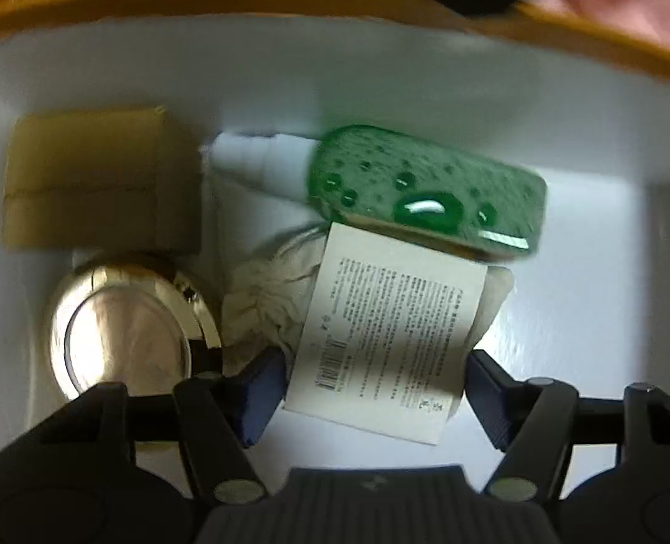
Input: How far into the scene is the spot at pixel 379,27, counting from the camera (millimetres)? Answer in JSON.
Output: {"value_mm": 95}
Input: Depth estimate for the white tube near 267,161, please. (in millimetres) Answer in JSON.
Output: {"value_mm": 177}
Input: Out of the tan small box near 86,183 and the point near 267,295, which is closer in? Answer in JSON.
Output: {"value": "tan small box"}
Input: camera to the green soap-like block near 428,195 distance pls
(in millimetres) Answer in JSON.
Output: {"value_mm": 149}
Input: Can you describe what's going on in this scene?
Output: A black gripper is reaching into a white bin, with its two fingers on either side of a small white box covered in printed text. Around it are a green bottle-like item with a white end, a brown box-shaped object, a shiny gold round item and some gathered pale fabric.
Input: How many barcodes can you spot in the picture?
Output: Just one.
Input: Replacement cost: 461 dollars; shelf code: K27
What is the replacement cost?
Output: 461 dollars
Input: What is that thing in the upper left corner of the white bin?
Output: It is a plain brown, box-shaped object.
